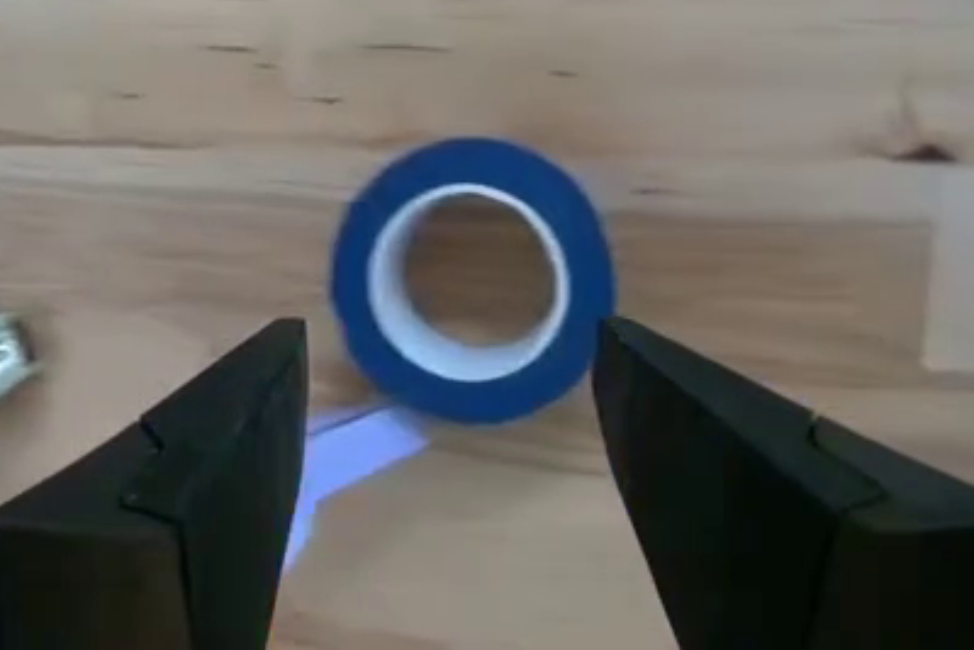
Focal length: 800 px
Question: To grasp the blue tape roll near column 473, row 383, what opening width is needed (cm)?
Answer: Width-wise, the blue tape roll near column 473, row 383 comes in at 6.0cm.

Question: Camera distance of the blue tape roll near column 473, row 383 (cm)?
Answer: The camera depth at the blue tape roll near column 473, row 383 is 17.0cm.

